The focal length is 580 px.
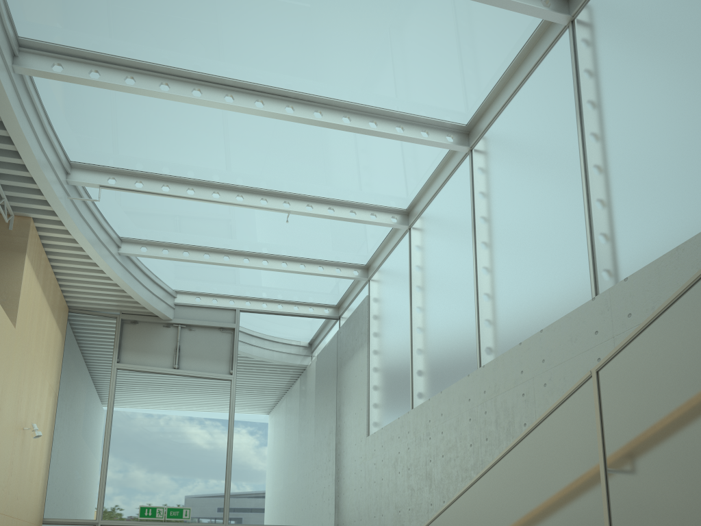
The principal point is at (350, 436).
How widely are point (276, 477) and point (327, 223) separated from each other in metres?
4.34

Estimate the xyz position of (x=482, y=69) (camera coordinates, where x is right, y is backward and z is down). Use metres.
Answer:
(1.28, -5.64, -3.56)

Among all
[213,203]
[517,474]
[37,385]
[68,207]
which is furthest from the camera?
[37,385]

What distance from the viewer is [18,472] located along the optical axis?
286 inches

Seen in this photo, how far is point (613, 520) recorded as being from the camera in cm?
186

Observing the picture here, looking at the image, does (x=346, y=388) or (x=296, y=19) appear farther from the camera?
(x=346, y=388)

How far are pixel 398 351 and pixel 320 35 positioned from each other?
392 cm

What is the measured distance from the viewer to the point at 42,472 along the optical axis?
866 centimetres

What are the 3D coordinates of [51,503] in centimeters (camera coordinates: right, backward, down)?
(-467, -909, 103)

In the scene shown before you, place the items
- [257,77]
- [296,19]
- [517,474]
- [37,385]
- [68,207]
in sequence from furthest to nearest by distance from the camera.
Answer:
[37,385]
[68,207]
[257,77]
[296,19]
[517,474]

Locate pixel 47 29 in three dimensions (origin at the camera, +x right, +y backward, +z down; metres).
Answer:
(-2.60, -4.99, -3.49)

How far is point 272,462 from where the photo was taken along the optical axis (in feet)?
33.8

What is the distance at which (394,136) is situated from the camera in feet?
20.3

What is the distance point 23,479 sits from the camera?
24.9 feet

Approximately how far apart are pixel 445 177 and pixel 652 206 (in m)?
3.60

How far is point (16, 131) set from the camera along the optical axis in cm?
543

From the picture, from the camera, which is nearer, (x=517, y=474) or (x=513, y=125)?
(x=517, y=474)

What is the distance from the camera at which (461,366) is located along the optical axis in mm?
6301

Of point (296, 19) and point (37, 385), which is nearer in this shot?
point (296, 19)

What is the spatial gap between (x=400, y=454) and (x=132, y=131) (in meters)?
4.85

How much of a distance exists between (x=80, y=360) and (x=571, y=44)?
8196mm

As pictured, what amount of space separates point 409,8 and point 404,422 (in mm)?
4388

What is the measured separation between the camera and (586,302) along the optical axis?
439cm
